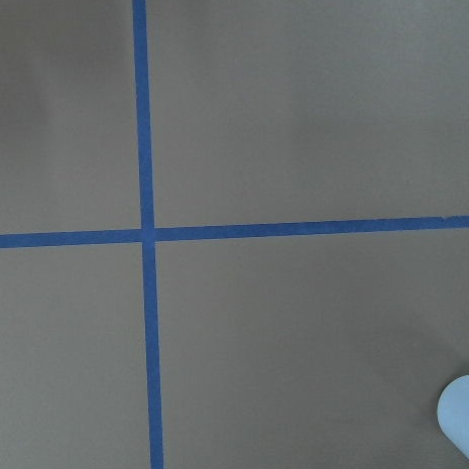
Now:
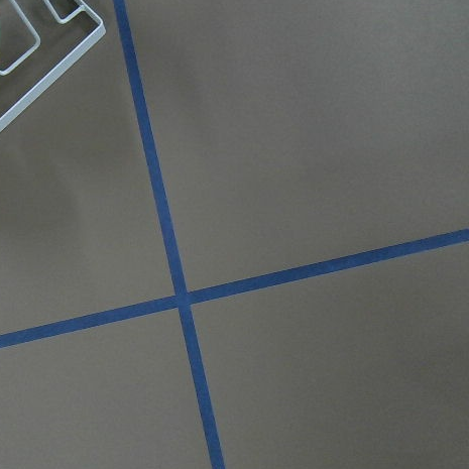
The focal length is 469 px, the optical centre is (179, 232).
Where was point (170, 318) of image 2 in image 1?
[132, 251]
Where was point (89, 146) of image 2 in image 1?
[73, 45]
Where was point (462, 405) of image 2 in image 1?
[392, 380]
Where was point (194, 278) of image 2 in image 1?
[163, 215]
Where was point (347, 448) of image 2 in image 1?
[280, 403]
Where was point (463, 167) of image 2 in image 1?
[453, 154]
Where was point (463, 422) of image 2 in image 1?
[390, 394]
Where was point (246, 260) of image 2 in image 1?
[221, 206]
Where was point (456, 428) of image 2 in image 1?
[382, 399]
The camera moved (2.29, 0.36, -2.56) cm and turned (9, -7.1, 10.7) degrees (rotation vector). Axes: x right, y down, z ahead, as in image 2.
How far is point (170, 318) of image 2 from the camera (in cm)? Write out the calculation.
In image 1: (132, 251)
Lens distortion: small
Without the rotation = (132, 251) rotated by (-9, 7.1, -10.7) degrees = (201, 328)
Parallax in x = 201 - 170 = 31 px
Pixels from centre = 201 - 179 = 22 px
Depth = (focal length · move right - pixels from centre · move ahead) / parallax = (469 · 2.29 - 22 · (-2.56)) / 31 = (1074.01 - (-56.32)) / 31 = 1130.33 / 31 = 36.5 cm
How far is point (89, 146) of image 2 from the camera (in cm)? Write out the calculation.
In image 1: (73, 45)
Lens distortion: small
Without the rotation = (73, 45) rotated by (-9, 7.1, -10.7) degrees = (112, 145)
Parallax in x = 112 - 89 = 23 px
Pixels from centre = 112 - 179 = -67 px
Depth = (focal length · move right - pixels from centre · move ahead) / parallax = (469 · 2.29 - (-67) · (-2.56)) / 23 = (1074.01 - 171.52) / 23 = 902.49 / 23 = 39.2 cm
